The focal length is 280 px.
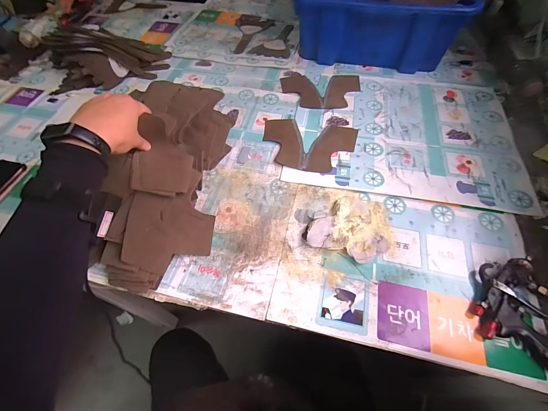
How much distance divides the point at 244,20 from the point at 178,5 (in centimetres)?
28.5

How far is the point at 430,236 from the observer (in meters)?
0.461

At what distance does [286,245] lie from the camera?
461mm

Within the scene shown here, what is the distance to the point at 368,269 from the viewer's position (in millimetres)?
433

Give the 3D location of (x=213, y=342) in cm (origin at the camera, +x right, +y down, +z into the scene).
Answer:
(-22.2, 50.5, 101.2)

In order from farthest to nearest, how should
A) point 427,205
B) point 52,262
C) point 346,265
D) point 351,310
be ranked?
point 427,205 → point 346,265 → point 351,310 → point 52,262

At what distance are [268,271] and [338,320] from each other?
0.125 m

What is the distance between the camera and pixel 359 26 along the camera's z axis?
2.222 ft

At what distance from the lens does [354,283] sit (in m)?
0.421

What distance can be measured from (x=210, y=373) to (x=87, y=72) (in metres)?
0.824

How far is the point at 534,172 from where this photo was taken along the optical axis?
0.508 metres

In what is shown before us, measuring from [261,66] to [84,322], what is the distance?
105.4cm

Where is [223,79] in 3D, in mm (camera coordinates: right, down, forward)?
(-136, -336, 736)

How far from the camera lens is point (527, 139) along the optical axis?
0.568m

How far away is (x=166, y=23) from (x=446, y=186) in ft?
3.276

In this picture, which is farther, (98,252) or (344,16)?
(344,16)

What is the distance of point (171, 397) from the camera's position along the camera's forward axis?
1.840ft

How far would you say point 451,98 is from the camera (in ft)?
2.146

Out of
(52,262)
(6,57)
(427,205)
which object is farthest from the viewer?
(6,57)

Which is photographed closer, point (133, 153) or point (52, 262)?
point (52, 262)

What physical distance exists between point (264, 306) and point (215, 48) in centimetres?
75.2

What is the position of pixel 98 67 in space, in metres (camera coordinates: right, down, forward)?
(-0.460, -0.362, 0.723)

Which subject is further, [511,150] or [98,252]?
[511,150]
